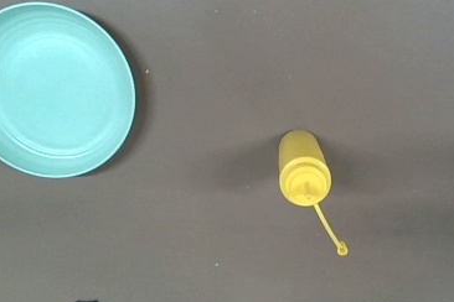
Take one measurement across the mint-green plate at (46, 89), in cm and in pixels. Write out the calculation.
Physical size: about 19.7 cm
Edge pixels: (46, 3), (46, 176)
Size in the image = 176 - 3 = 173 px
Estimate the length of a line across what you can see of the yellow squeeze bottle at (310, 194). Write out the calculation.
Physical size: about 3.8 cm
Edge pixels: (288, 200), (329, 190)
Size in the image = sqrt((329 - 288)^2 + (200 - 190)^2) = 42 px
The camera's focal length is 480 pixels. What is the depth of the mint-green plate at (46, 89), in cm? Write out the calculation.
Distance = focal length * physical size / size in the image = 480 * 19.7 / 173 = 54.7 cm
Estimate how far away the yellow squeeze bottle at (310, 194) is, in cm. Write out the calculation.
Distance = focal length * physical size / size in the image = 480 * 3.8 / 42 = 43.4 cm
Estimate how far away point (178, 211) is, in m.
0.59
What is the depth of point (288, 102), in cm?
56.4
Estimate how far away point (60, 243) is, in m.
0.60
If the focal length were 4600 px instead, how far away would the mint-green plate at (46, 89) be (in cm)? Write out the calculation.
Distance = focal length * physical size / size in the image = 4600 * 19.7 / 173 = 523.8 cm
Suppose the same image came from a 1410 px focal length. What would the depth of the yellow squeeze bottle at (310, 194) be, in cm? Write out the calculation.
Distance = focal length * physical size / size in the image = 1410 * 3.8 / 42 = 127.6 cm
